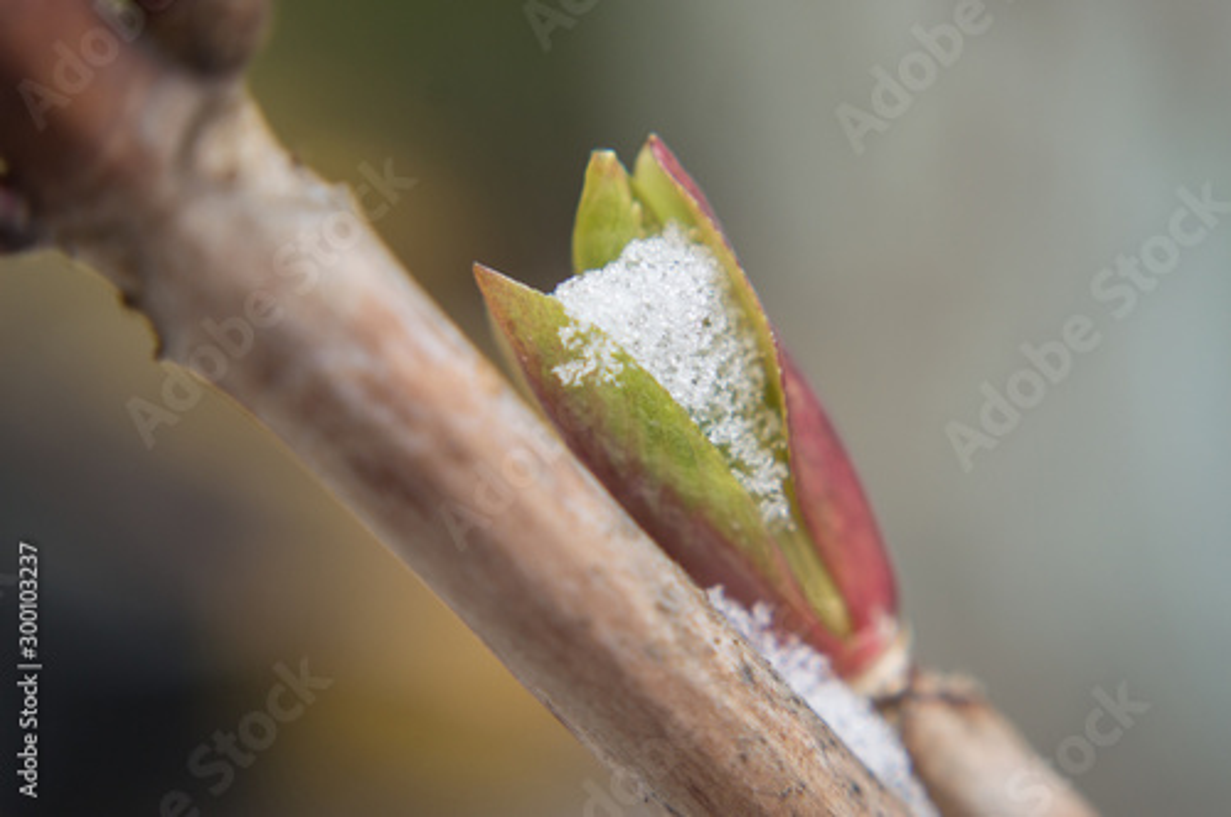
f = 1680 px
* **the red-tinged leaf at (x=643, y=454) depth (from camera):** 42 millimeters.
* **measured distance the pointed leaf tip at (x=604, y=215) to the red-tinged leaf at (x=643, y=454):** 7 millimeters.
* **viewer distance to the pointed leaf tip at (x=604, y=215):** 44 millimeters.
